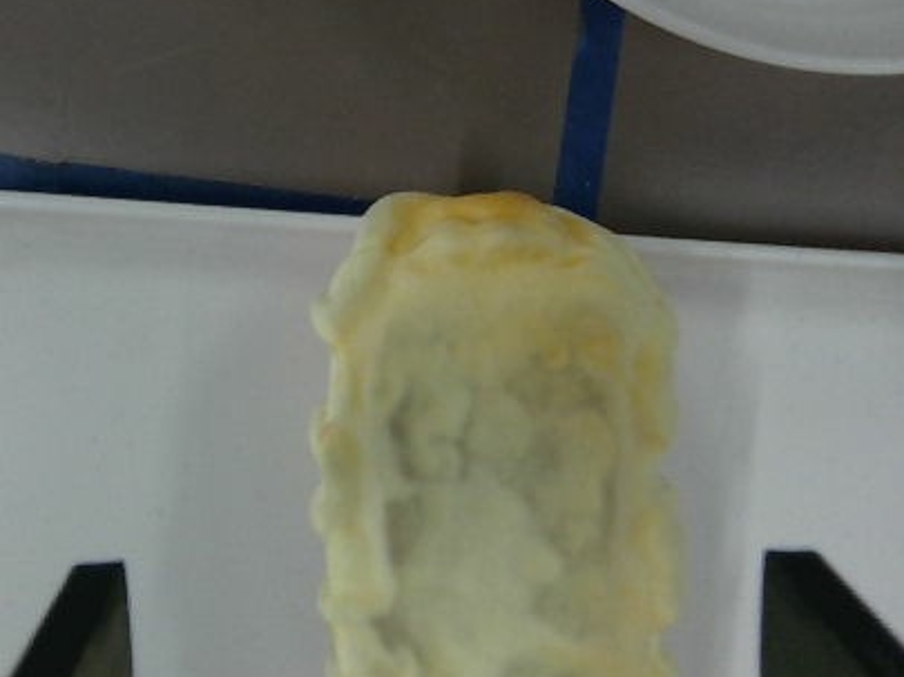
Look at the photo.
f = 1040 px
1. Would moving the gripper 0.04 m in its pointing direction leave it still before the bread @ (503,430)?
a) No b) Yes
a
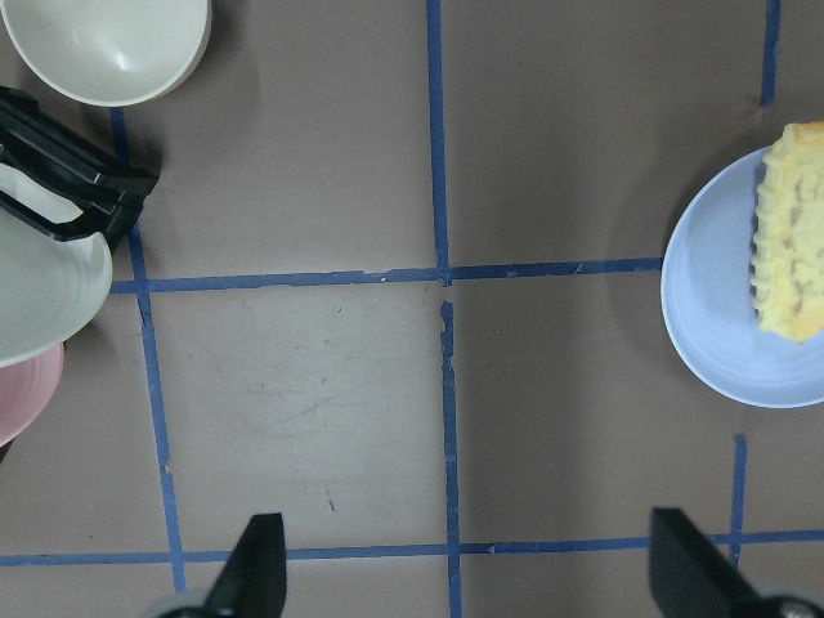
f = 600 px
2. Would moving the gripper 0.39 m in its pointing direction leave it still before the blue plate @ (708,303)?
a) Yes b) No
b
